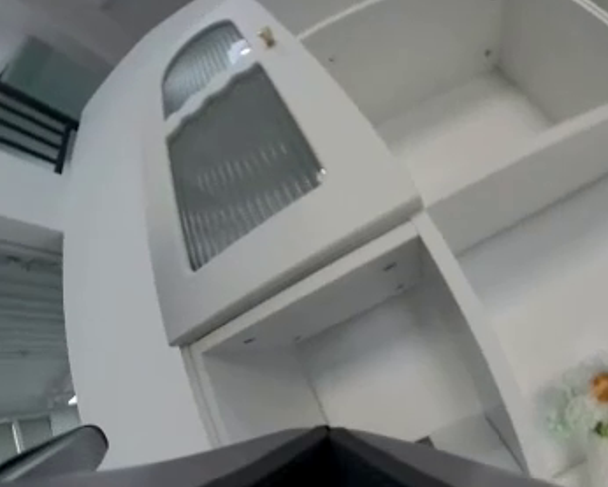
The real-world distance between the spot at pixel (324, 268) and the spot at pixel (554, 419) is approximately 34.0 cm.
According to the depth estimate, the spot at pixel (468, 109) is 47.5 cm from the camera.
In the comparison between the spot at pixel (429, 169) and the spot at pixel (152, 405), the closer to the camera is the spot at pixel (429, 169).
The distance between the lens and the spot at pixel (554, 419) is 19.2 cm.
